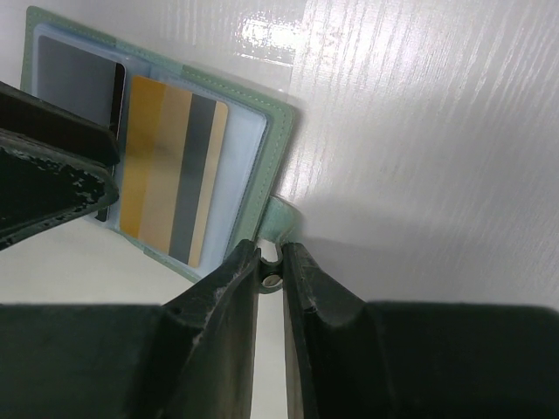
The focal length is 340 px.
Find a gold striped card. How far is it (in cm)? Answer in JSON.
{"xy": [175, 124], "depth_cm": 16.2}
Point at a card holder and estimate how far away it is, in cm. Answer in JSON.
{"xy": [82, 70], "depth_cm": 17.3}
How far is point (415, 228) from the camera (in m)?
0.143
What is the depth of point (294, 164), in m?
0.154
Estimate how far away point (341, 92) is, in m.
0.140
